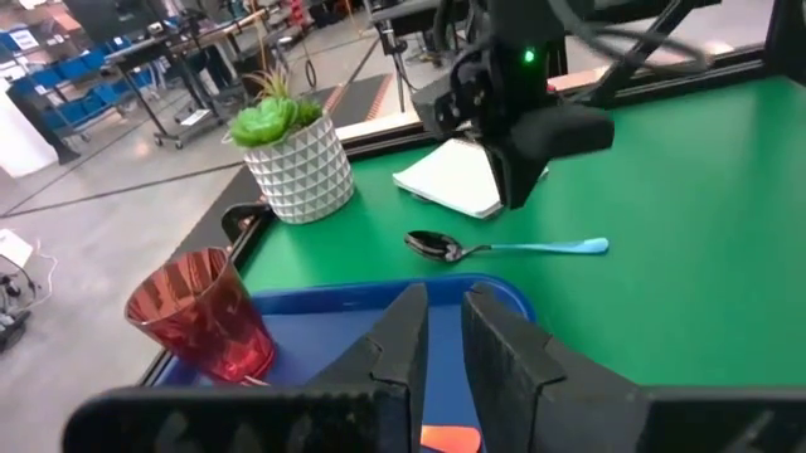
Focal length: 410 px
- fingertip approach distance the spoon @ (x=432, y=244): 35.7 cm
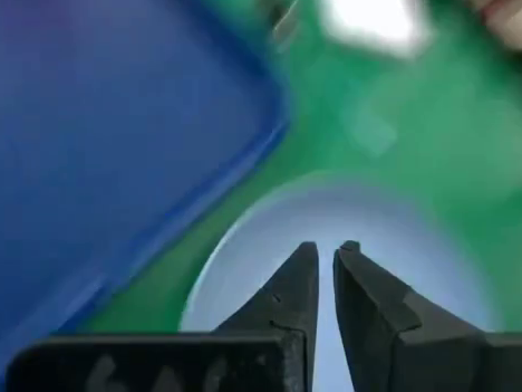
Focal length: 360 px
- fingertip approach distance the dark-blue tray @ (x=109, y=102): 16.3 cm
